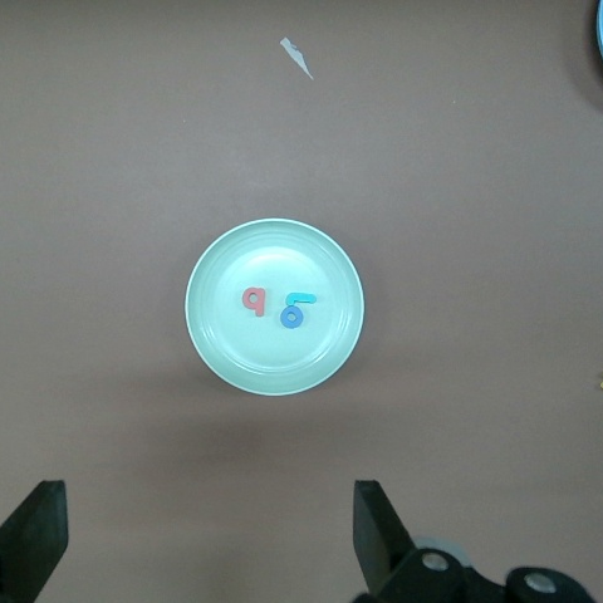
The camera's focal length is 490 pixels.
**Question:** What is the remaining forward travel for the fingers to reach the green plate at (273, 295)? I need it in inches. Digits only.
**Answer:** 15.7

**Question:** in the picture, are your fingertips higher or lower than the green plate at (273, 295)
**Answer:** lower

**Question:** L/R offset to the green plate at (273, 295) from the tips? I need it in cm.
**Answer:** right: 4.5

